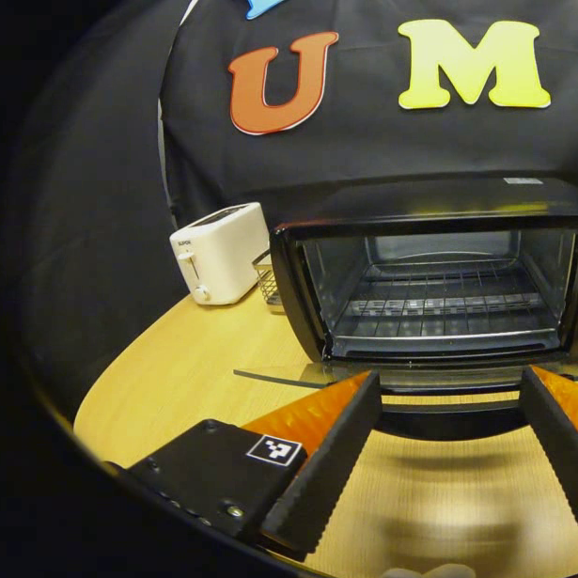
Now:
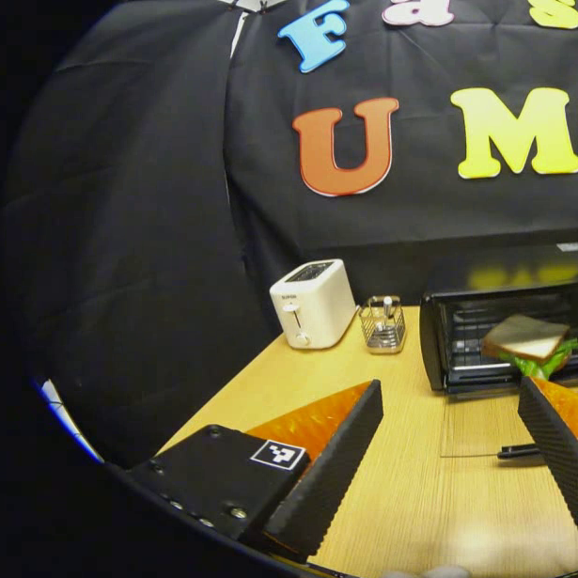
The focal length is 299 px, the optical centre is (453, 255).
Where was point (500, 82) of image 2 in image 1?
[458, 14]
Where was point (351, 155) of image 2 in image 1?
[282, 91]
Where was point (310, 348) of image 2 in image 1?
[212, 304]
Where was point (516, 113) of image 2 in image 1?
[474, 43]
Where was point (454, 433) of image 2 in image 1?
hidden
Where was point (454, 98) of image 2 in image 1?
[402, 28]
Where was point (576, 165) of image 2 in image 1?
[544, 100]
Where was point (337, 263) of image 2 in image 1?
[252, 206]
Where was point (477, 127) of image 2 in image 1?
[426, 55]
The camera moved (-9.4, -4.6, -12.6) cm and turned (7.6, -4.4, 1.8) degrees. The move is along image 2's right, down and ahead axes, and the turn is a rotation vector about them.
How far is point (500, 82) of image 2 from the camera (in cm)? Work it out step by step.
Match in image 1: (458, 14)
Lens distortion: too large to triangulate
Depth ≈ 67.5 cm
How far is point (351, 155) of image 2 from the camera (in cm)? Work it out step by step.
Match in image 1: (282, 91)
Lens distortion: too large to triangulate
Depth ≈ 70.9 cm
